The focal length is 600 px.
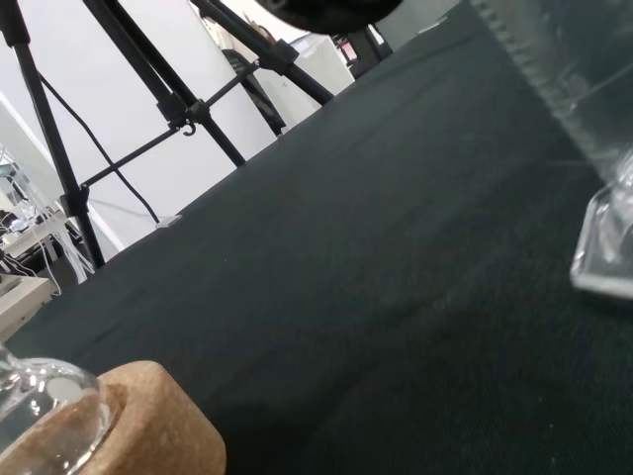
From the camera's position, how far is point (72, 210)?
2.587ft

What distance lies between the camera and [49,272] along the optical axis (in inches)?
127.34

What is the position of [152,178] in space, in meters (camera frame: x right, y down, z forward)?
(-0.657, -0.237, 2.394)

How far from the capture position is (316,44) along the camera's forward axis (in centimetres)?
286.3

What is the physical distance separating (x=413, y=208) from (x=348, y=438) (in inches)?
5.12

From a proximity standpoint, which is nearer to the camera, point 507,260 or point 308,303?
point 507,260

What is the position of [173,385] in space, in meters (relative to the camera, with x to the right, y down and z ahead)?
(-0.041, 0.041, 0.170)

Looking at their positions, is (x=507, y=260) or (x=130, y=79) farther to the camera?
(x=130, y=79)

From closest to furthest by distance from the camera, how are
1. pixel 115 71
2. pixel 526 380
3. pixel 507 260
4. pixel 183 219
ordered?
1. pixel 526 380
2. pixel 507 260
3. pixel 183 219
4. pixel 115 71

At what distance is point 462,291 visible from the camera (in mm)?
179

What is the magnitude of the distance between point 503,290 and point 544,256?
0.02 metres

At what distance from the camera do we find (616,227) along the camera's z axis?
0.526 feet

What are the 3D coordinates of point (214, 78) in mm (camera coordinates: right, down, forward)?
(-489, -744, 2821)

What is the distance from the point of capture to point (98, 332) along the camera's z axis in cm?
38.6

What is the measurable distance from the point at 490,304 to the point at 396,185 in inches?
5.63

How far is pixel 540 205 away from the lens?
7.78 inches

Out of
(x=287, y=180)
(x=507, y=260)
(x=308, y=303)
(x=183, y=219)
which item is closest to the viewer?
(x=507, y=260)

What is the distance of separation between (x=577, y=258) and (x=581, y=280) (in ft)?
0.04

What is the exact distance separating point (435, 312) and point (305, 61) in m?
2.81

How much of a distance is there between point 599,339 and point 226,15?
0.71 meters

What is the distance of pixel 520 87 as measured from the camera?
1.061 feet

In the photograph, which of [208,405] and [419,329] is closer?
[419,329]

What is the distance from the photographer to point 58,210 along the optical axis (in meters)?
2.76
